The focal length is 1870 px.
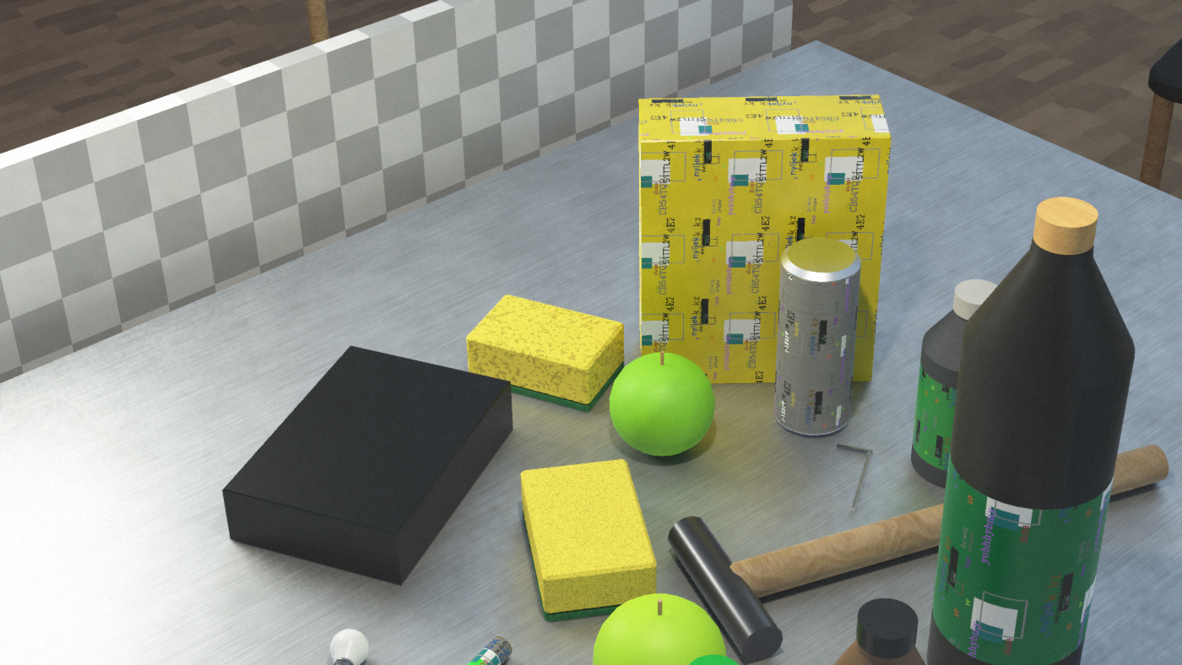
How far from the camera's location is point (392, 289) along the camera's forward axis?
1460mm

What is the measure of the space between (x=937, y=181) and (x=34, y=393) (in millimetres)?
755

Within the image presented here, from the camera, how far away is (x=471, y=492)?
1.250m

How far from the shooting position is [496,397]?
49.87 inches

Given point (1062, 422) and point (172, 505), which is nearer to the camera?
point (1062, 422)

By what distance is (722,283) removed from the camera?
1299 millimetres

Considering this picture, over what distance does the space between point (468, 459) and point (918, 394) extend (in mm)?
301

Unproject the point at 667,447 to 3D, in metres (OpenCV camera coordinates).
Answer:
(0.051, 0.077, 1.251)

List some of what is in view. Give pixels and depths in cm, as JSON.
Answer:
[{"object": "battery", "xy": [493, 652], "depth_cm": 110.4}, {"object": "sponge", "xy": [587, 538], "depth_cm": 115.3}]

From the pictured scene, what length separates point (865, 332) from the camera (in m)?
1.322

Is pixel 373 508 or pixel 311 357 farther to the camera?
pixel 311 357

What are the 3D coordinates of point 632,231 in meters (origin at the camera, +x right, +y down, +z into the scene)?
(0.034, -0.083, 1.526)

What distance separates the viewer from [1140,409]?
1.313 meters

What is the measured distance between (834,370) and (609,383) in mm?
174

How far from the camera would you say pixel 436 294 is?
145.3 cm

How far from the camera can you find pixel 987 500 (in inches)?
39.16

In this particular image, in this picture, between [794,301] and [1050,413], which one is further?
[794,301]

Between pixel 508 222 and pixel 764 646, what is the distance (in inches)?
21.37
